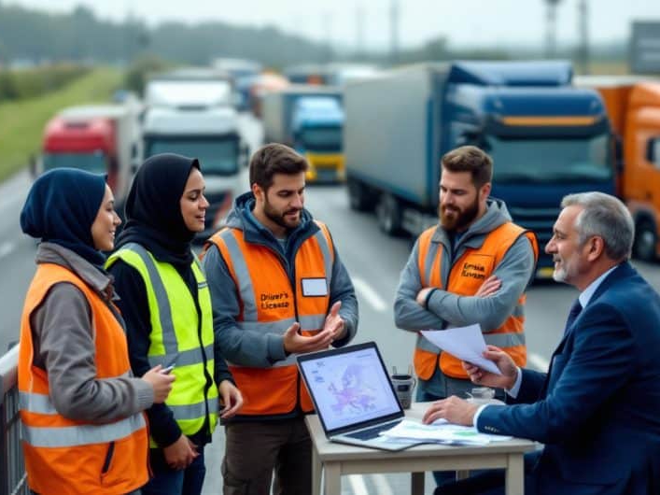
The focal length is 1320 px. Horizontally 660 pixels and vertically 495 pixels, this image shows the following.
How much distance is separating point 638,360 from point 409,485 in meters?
4.38

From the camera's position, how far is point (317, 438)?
537cm

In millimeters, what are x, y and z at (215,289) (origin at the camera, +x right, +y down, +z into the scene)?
(-522, 193, 5990)

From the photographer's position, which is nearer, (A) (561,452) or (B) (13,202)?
(A) (561,452)

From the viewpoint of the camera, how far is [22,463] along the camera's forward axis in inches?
223

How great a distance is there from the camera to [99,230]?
15.6ft

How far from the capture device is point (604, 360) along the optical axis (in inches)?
195

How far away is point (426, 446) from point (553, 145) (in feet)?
54.9

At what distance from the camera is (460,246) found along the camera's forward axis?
6626mm

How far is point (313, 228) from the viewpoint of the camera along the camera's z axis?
617 centimetres

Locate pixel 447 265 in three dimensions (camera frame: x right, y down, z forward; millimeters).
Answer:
(596, 92, 6711)

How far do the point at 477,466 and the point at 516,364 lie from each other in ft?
4.67

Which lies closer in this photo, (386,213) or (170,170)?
(170,170)

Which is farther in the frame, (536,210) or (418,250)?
(536,210)

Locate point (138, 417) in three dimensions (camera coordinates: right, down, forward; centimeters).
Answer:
(-71, 63, 487)

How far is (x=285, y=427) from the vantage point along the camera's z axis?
19.9 ft

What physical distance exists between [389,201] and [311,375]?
78.1 feet

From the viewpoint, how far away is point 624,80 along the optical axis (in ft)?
97.7

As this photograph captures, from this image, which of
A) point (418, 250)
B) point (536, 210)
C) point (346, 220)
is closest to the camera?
point (418, 250)

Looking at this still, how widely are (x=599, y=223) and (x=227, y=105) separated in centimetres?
4509

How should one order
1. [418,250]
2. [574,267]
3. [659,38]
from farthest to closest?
[659,38], [418,250], [574,267]

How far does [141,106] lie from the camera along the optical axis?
5324 centimetres

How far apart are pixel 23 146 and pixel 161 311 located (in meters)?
63.5
